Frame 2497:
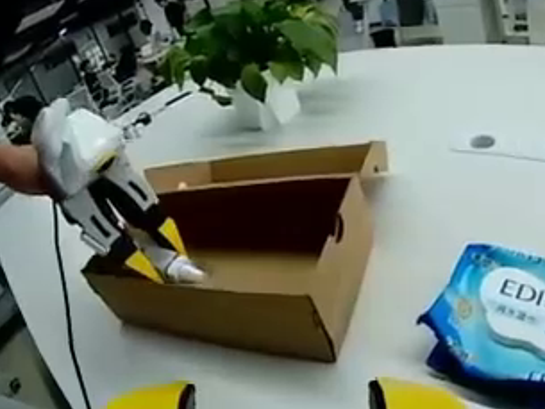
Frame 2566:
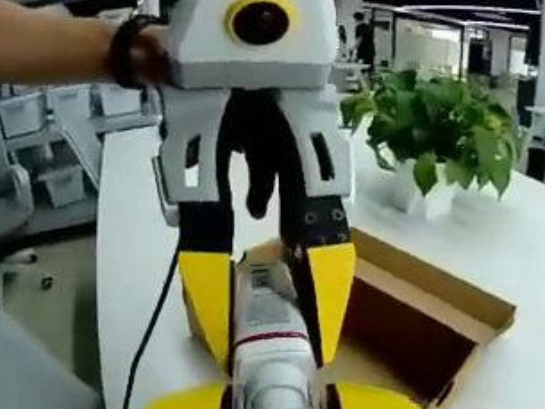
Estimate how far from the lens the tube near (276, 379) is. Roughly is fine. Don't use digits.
eleven centimetres
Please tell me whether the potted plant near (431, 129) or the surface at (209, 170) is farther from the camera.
the potted plant near (431, 129)
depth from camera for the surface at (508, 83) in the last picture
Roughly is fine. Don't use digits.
four hundred seventy-one centimetres
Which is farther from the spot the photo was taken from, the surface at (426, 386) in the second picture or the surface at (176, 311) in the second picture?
the surface at (176, 311) in the second picture
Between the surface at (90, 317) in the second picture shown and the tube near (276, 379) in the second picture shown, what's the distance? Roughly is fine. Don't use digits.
one hundred seventy-six centimetres
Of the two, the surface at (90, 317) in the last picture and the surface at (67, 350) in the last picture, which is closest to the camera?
the surface at (67, 350) in the last picture
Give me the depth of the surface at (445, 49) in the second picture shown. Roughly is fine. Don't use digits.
five hundred thirty-one centimetres
